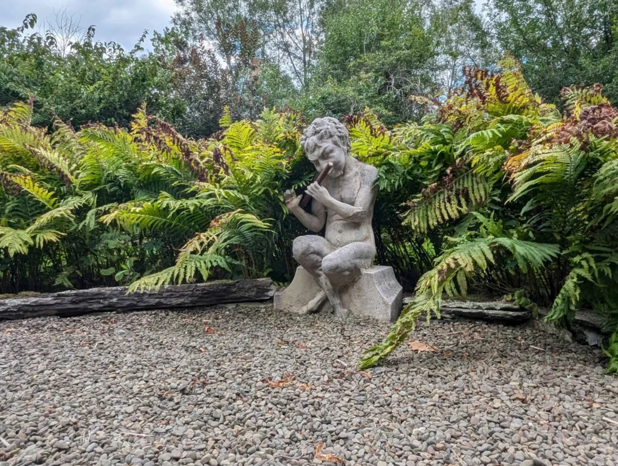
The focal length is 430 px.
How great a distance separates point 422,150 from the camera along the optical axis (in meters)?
3.07

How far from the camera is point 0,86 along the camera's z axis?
7721mm

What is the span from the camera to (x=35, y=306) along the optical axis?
3.63 meters

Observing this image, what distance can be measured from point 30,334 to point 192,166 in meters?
1.74

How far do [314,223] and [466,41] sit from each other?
1166 centimetres

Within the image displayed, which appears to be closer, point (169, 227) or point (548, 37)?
point (169, 227)

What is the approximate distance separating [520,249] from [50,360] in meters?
2.63

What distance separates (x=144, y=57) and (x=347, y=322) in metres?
9.35

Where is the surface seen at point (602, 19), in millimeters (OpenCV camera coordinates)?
(6273, -4559, 9226)

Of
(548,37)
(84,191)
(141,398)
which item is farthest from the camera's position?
(548,37)

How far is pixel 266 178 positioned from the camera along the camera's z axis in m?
3.48

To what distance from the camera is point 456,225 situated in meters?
3.04

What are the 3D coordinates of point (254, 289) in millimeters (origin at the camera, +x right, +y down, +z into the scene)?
(-445, 466, 3554)

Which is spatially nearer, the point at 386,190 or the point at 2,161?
the point at 386,190

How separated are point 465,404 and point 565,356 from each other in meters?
0.84

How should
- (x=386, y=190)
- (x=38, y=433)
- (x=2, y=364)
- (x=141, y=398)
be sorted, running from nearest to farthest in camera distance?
(x=38, y=433) → (x=141, y=398) → (x=2, y=364) → (x=386, y=190)

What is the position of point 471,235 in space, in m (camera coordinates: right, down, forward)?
(0.94, 0.02, 2.50)

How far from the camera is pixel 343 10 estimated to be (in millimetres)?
15019

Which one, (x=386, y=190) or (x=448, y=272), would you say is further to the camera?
(x=386, y=190)

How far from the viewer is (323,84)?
40.2 feet

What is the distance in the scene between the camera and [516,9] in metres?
10.3

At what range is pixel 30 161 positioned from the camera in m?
4.07

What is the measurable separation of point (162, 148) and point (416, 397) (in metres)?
2.93
